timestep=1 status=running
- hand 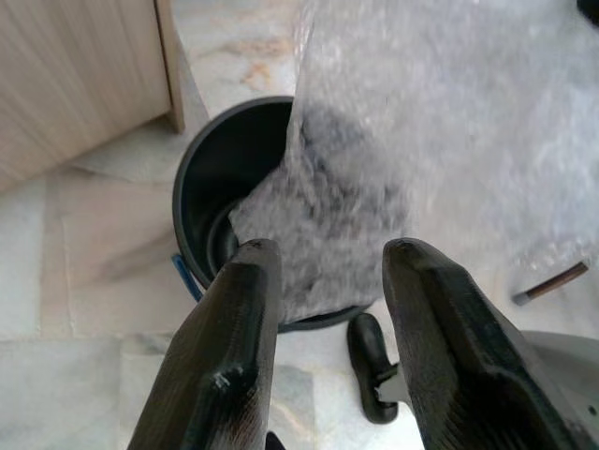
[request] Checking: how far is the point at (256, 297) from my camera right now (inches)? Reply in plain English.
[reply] 2.7 inches from the camera.
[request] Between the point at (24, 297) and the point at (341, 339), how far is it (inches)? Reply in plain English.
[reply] Around 21.1 inches, point to point.
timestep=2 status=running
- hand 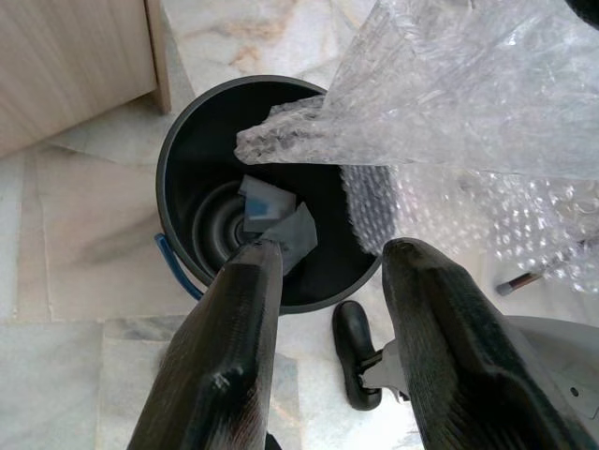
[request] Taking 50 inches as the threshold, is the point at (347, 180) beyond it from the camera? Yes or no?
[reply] no
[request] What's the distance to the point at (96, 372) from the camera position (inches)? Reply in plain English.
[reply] Estimated at 23.5 inches.
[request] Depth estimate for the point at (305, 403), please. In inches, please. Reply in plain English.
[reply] The depth is 26.1 inches.
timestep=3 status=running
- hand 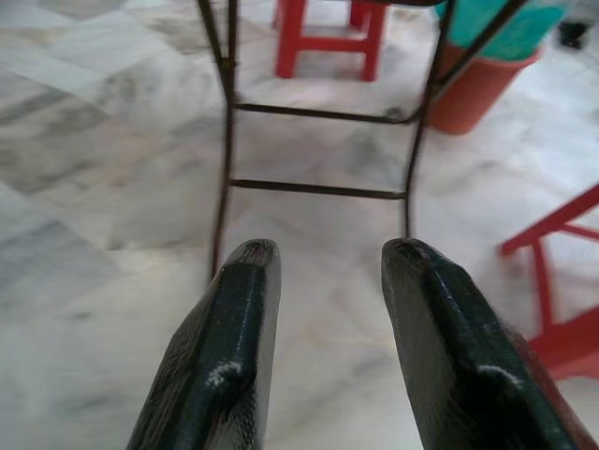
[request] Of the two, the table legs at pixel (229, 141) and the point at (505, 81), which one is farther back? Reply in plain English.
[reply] The point at (505, 81), by depth.
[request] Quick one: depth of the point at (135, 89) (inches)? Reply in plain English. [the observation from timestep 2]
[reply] Estimated at 23.3 inches.
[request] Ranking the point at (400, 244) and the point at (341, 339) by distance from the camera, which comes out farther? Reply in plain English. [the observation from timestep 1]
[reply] The point at (341, 339) is deeper.
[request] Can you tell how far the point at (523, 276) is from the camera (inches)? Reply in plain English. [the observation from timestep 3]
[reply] About 34.1 inches from the camera.
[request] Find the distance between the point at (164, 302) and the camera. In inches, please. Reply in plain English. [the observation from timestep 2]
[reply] Maybe 25.3 inches.
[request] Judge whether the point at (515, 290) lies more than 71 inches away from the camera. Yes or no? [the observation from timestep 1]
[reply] no
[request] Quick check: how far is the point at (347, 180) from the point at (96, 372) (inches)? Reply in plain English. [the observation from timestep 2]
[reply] Best guess: 19.2 inches.
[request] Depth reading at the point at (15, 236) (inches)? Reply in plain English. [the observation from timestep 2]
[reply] Depth: 23.8 inches.
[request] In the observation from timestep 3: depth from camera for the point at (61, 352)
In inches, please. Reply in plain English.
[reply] Roughly 29.9 inches.
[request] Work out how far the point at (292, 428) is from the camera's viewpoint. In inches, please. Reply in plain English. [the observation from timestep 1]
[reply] Close to 25.4 inches.
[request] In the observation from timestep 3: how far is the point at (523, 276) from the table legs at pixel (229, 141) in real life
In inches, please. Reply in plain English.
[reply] approx 28.1 inches
